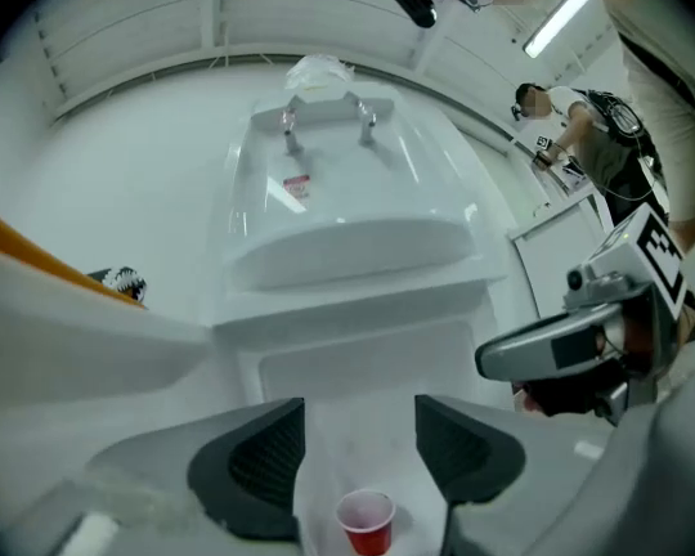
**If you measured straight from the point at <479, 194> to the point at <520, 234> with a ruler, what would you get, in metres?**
0.333 metres.

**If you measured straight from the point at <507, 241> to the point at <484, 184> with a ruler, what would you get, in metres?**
0.444 metres.

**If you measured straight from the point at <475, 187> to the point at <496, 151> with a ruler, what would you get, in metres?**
2.092 metres.

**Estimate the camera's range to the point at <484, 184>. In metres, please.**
1.064 metres.

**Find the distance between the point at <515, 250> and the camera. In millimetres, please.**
900 millimetres.

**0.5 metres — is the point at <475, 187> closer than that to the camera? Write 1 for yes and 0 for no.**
0

